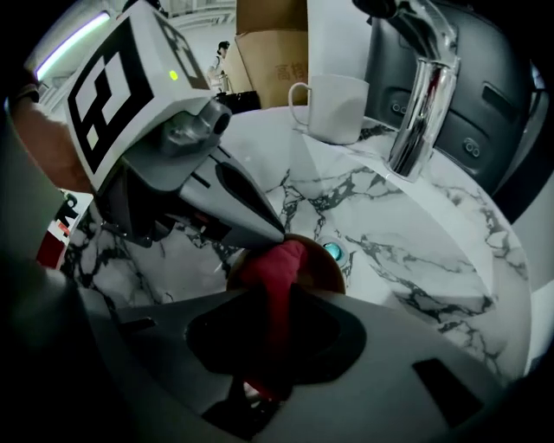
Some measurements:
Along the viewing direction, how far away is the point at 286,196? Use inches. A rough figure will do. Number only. 12
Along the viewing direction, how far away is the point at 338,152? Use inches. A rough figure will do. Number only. 6
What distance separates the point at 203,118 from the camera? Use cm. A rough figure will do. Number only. 7
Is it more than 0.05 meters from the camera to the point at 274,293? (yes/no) Yes
